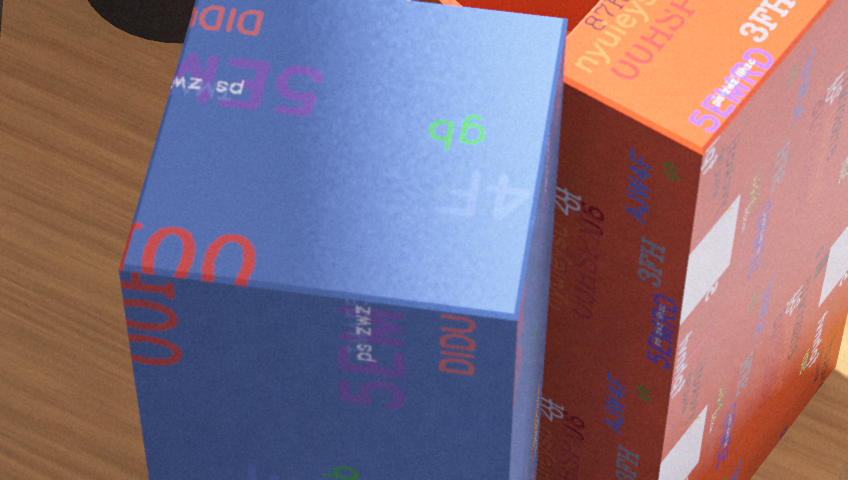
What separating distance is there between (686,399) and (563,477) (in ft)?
0.16

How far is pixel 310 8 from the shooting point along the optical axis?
1.539ft

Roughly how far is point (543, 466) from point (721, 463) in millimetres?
44

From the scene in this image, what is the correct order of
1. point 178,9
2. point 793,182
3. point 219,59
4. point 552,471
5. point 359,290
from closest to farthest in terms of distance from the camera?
point 359,290
point 219,59
point 793,182
point 552,471
point 178,9

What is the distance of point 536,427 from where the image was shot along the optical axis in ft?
1.82

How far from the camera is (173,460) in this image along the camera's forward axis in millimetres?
477

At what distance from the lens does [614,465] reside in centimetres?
56.3

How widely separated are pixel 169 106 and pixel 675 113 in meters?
0.09

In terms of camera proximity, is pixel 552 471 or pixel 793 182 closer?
pixel 793 182

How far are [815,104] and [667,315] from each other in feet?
0.17

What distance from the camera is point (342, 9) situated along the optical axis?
0.47m

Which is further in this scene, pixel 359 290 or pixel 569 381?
pixel 569 381

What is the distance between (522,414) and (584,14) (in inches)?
9.65

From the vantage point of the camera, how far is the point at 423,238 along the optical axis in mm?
437

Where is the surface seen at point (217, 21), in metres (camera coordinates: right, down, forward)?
(-0.037, -0.039, 0.467)

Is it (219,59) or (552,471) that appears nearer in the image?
(219,59)

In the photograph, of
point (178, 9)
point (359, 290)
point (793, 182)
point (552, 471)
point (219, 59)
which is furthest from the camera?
point (178, 9)

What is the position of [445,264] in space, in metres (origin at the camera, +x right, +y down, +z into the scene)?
(0.004, 0.004, 0.434)

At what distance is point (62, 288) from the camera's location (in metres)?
0.67

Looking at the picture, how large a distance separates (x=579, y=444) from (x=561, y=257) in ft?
0.20

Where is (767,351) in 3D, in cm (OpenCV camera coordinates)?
(7.6, 2.5, 58.3)

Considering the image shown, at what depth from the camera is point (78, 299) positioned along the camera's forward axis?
0.66 metres

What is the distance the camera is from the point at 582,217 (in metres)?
0.51
